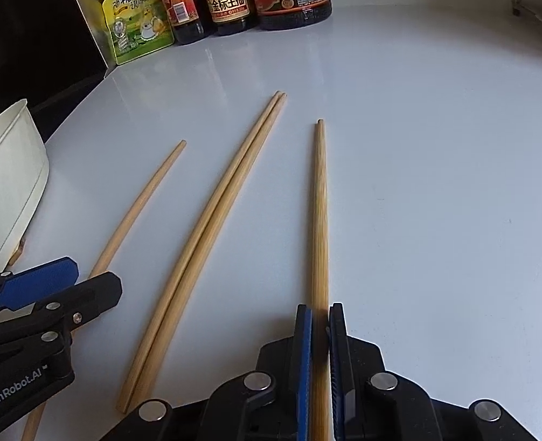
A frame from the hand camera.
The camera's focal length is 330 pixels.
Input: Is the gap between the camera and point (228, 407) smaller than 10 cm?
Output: Yep.
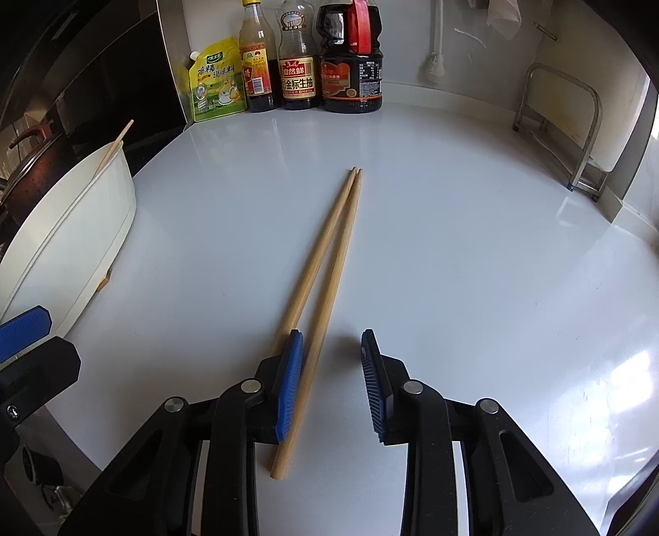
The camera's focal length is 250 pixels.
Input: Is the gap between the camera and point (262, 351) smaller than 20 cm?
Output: Yep.
